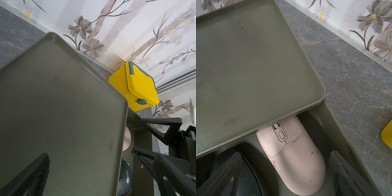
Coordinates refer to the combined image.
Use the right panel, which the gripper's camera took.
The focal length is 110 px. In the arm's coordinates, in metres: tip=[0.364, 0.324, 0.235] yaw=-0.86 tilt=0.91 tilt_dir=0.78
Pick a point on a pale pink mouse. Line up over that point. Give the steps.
Pale pink mouse: at (293, 154)
Spot straight below the gripper: (286, 158)
Error right in the picture ≈ 0.008 m
Error up in the picture ≈ 0.003 m
Picture right, in the arm's axes = (cos(yaw), sin(yaw)) = (cos(-0.86), sin(-0.86)) = (0.652, -0.758)
Picture up, in the arm's axes = (-sin(yaw), cos(yaw)) = (0.758, 0.652)
Move = error right × picture right + error up × picture up = 0.008 × (0.652, -0.758) + 0.003 × (0.758, 0.652) = (0.007, -0.004) m
Goal = tip + move = (0.364, 0.324) + (0.007, -0.004) = (0.371, 0.320) m
Length of the move = √(0.007² + (-0.004)²) = 0.008 m
Already lined up (within 0.02 m)? 0.008 < 0.02, so yes
